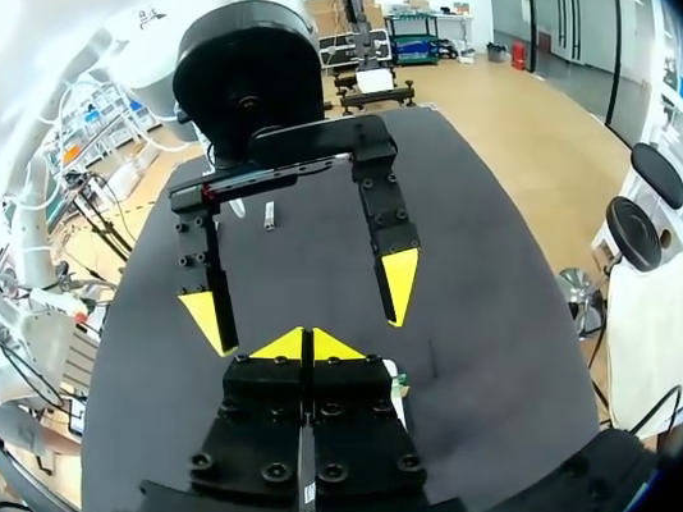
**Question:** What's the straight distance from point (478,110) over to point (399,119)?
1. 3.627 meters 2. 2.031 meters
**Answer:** 2.

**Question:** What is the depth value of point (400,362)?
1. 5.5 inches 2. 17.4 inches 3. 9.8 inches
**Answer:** 3.

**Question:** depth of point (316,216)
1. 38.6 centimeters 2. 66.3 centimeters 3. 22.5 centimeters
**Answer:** 1.

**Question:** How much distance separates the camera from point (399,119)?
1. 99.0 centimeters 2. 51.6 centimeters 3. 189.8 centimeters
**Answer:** 2.

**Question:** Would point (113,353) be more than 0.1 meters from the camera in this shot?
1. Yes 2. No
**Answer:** 1.

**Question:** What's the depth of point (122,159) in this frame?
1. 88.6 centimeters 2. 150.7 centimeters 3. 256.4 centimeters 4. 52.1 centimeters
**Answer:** 3.

